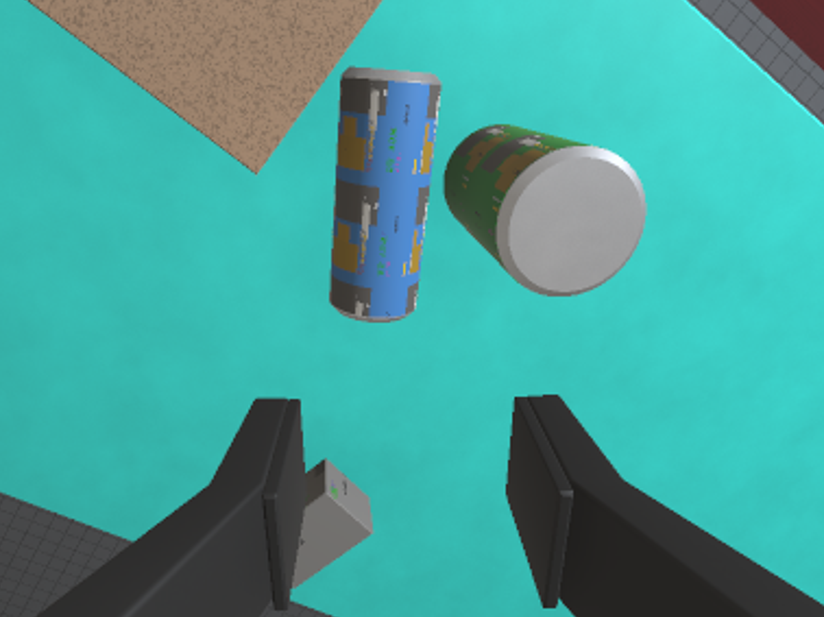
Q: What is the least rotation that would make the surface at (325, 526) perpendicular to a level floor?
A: ~90 deg.
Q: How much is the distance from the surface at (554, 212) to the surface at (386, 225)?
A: ~9.5 cm.
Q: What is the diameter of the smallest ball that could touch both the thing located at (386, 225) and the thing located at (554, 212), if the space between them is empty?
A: ~1.3 cm.
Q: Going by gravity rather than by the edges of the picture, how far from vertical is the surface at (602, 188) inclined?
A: ~90 deg.
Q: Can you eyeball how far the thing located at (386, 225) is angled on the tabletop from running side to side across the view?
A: ~84 deg.
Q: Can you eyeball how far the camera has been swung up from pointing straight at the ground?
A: ~24 deg.
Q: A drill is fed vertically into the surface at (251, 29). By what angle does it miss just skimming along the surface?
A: ~90 deg.
